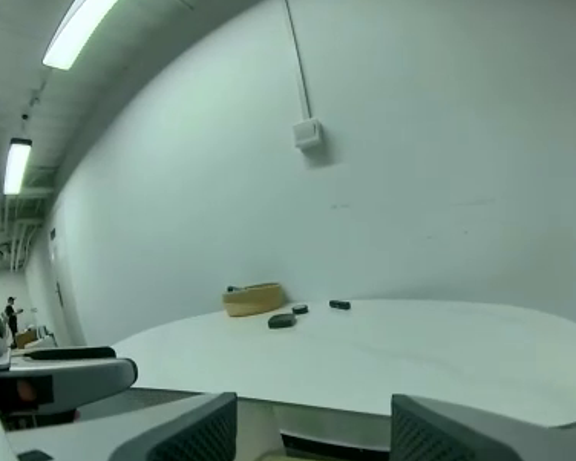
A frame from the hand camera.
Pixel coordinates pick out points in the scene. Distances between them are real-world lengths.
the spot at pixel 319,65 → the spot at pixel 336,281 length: 78.1 cm.
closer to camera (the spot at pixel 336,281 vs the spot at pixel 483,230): The spot at pixel 483,230.
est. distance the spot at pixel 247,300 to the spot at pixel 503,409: 71.6 cm.
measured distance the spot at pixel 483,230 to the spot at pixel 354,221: 39.0 cm.
